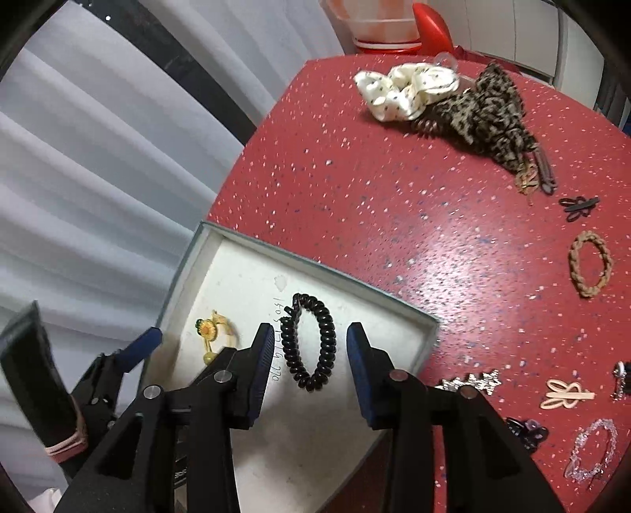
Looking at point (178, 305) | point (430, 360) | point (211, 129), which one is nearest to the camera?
point (430, 360)

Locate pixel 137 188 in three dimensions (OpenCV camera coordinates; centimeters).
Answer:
(-28.0, -13.1, 30.8)

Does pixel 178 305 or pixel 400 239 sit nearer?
pixel 400 239

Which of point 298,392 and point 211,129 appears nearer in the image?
point 298,392

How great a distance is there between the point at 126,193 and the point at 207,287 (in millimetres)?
221

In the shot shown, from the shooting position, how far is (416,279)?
0.15 m

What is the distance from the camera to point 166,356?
0.706ft

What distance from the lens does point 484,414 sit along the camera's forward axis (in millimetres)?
52

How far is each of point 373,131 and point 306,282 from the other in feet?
0.52

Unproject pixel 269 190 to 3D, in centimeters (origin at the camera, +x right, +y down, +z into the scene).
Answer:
(-4.0, -7.8, 23.1)

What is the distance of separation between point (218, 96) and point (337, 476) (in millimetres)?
672

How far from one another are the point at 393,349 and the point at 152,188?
0.41 meters

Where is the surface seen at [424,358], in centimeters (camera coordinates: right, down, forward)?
(5.9, 4.6, 10.8)

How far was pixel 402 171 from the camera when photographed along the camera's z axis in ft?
0.59

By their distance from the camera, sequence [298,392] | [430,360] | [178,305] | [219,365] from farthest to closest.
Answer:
[178,305] → [298,392] → [430,360] → [219,365]

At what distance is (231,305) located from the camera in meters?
0.20

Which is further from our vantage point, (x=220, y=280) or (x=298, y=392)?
(x=220, y=280)

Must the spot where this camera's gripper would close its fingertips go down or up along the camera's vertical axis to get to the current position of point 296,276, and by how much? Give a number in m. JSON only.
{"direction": "up", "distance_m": 0.031}

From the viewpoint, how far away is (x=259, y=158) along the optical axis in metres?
0.25

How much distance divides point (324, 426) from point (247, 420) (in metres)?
0.10

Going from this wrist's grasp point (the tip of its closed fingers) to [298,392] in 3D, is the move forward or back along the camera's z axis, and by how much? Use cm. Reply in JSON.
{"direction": "forward", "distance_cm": 2.9}

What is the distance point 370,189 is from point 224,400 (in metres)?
0.18

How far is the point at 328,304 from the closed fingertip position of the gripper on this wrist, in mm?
42

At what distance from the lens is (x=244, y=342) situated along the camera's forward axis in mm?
187

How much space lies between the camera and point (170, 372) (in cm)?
21.7

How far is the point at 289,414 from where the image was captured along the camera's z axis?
0.508ft

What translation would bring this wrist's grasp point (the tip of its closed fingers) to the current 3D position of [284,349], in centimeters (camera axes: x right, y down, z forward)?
(-1.8, 1.9, 3.2)
